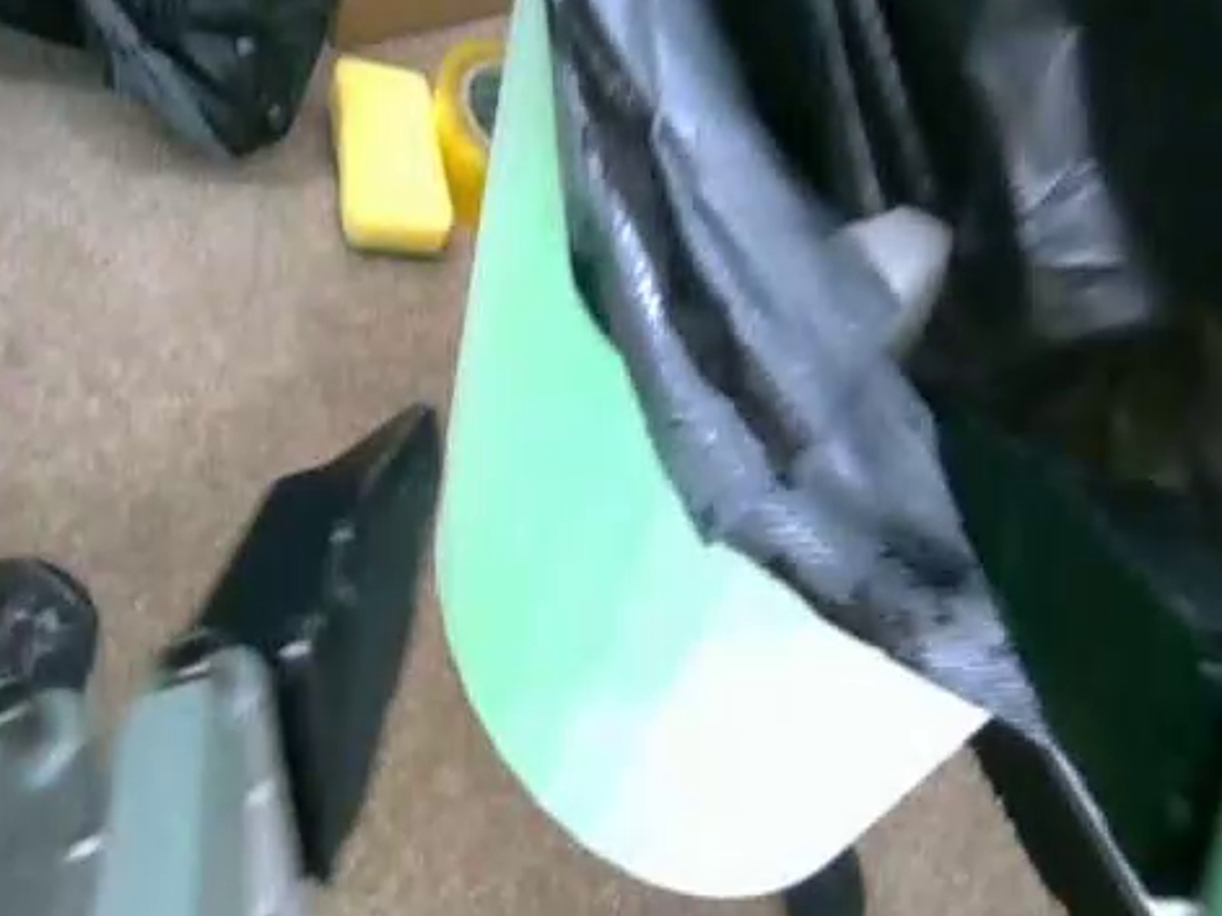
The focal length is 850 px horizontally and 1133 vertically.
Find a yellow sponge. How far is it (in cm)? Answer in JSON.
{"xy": [393, 185], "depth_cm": 55.3}
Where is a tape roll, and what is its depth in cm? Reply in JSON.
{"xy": [468, 81], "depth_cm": 60.5}
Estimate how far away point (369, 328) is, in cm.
52.6
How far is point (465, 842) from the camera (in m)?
0.412
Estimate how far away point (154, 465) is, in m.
0.428
